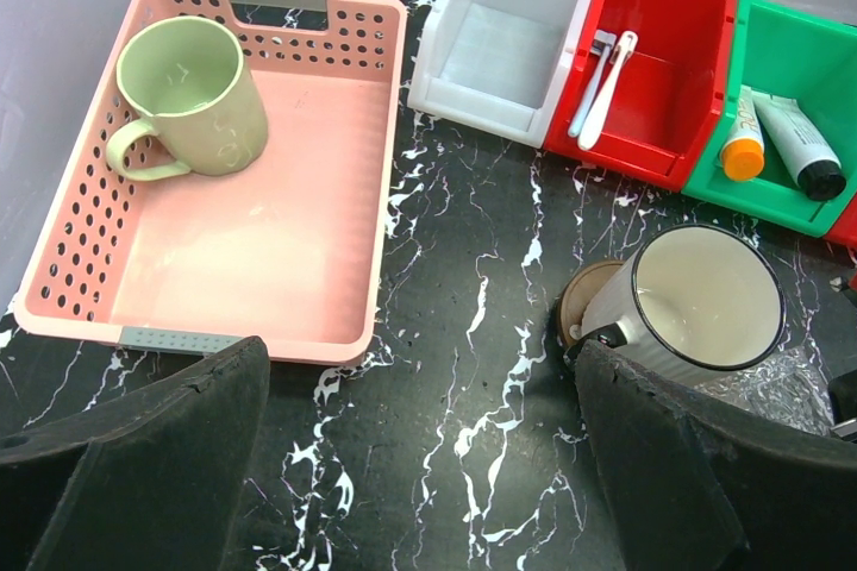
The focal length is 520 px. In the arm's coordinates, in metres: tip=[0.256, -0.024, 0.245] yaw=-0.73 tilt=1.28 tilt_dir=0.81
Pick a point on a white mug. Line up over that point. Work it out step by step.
White mug: at (686, 312)
Where the gripper would land: (402, 444)
Gap right in the image ≈ 0.180 m
Gap up in the image ≈ 0.074 m
Image right, in the arm's axes = (cos(yaw), sin(yaw)) = (cos(-0.73), sin(-0.73)) = (0.745, -0.667)
Image up, in the arm's axes = (-sin(yaw), cos(yaw)) = (0.667, 0.745)
Move = gap right * image right + gap up * image up = 0.180 * (0.745, -0.667) + 0.074 * (0.667, 0.745) = (0.183, -0.065) m
Target = tip + move = (0.256, -0.024) + (0.183, -0.065) = (0.439, -0.089) m
Length of the move = sqrt(0.183^2 + (-0.065)^2) = 0.194 m
Already lined up (within 0.02 m)? 0.194 >= 0.02, so no
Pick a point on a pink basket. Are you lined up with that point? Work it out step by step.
Pink basket: at (188, 262)
Where the gripper would land: (402, 444)
Gap right in the image ≈ -0.169 m
Gap up in the image ≈ 0.135 m
Image right, in the arm's axes = (cos(yaw), sin(yaw)) = (cos(-0.73), sin(-0.73)) = (0.745, -0.667)
Image up, in the arm's axes = (-sin(yaw), cos(yaw)) = (0.667, 0.745)
Move = gap right * image right + gap up * image up = -0.169 * (0.745, -0.667) + 0.135 * (0.667, 0.745) = (-0.036, 0.213) m
Target = tip + move = (0.256, -0.024) + (-0.036, 0.213) = (0.220, 0.189) m
Length of the move = sqrt((-0.036)^2 + 0.213^2) = 0.216 m
Lined up (within 0.02 m)? 0.216 >= 0.02, so no
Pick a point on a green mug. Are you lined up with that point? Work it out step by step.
Green mug: at (185, 80)
Where the gripper would land: (402, 444)
Gap right in the image ≈ -0.175 m
Gap up in the image ≈ 0.265 m
Image right, in the arm's axes = (cos(yaw), sin(yaw)) = (cos(-0.73), sin(-0.73)) = (0.745, -0.667)
Image up, in the arm's axes = (-sin(yaw), cos(yaw)) = (0.667, 0.745)
Move = gap right * image right + gap up * image up = -0.175 * (0.745, -0.667) + 0.265 * (0.667, 0.745) = (0.046, 0.314) m
Target = tip + move = (0.256, -0.024) + (0.046, 0.314) = (0.302, 0.290) m
Length of the move = sqrt(0.046^2 + 0.314^2) = 0.317 m
Lined up (within 0.02 m)? 0.317 >= 0.02, so no
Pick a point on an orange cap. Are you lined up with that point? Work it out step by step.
Orange cap: at (742, 155)
Where the gripper would land: (402, 444)
Gap right in the image ≈ 0.252 m
Gap up in the image ≈ 0.204 m
Image right, in the arm's axes = (cos(yaw), sin(yaw)) = (cos(-0.73), sin(-0.73)) = (0.745, -0.667)
Image up, in the arm's axes = (-sin(yaw), cos(yaw)) = (0.667, 0.745)
Move = gap right * image right + gap up * image up = 0.252 * (0.745, -0.667) + 0.204 * (0.667, 0.745) = (0.324, -0.016) m
Target = tip + move = (0.256, -0.024) + (0.324, -0.016) = (0.580, -0.040) m
Length of the move = sqrt(0.324^2 + (-0.016)^2) = 0.324 m
Lined up (within 0.02 m)? 0.324 >= 0.02, so no
